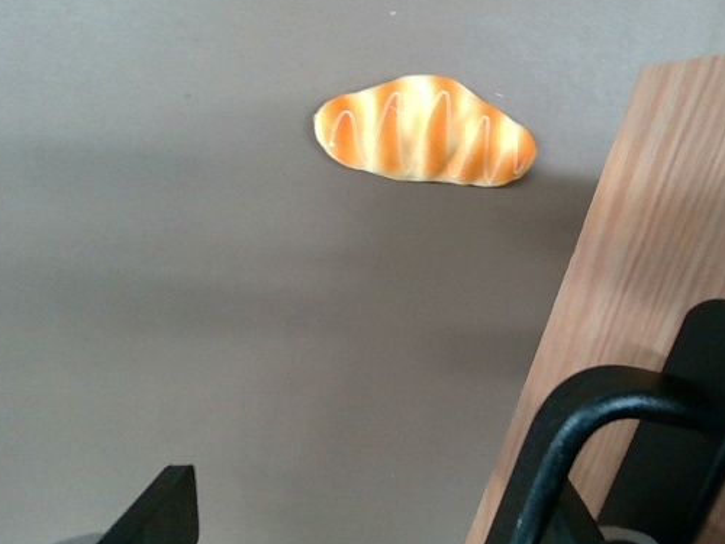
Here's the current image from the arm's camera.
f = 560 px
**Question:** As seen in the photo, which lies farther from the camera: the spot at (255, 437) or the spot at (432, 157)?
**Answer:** The spot at (255, 437).

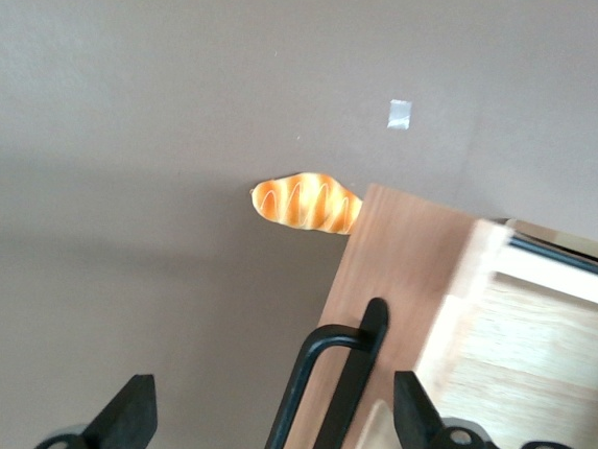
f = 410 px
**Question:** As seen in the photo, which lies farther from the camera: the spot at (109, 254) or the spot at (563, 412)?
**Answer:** The spot at (109, 254).

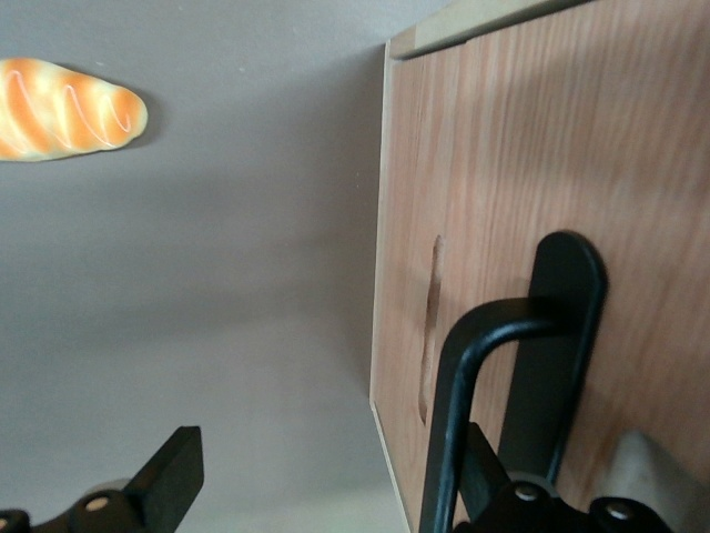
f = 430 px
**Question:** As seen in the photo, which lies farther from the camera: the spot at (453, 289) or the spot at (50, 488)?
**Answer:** The spot at (50, 488).

